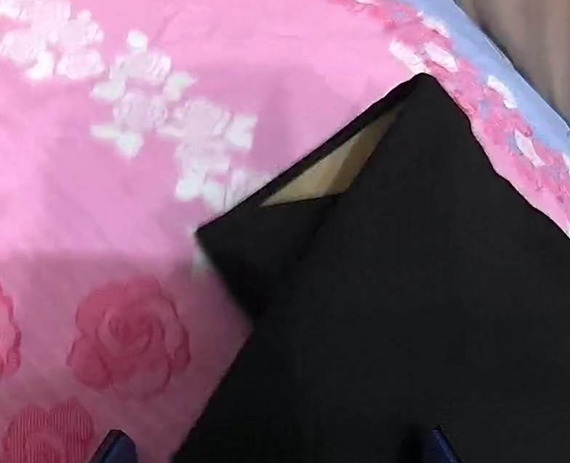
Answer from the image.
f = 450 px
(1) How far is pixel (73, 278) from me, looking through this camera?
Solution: roughly 12.7 centimeters
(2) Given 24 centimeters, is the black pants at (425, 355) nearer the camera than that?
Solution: yes
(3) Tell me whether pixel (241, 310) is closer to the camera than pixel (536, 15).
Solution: yes
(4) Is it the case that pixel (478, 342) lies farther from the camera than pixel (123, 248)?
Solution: yes
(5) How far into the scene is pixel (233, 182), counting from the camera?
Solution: roughly 17.5 centimeters
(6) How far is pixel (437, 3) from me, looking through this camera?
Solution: roughly 43.5 centimeters
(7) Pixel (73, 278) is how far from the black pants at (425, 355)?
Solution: roughly 12.0 centimeters
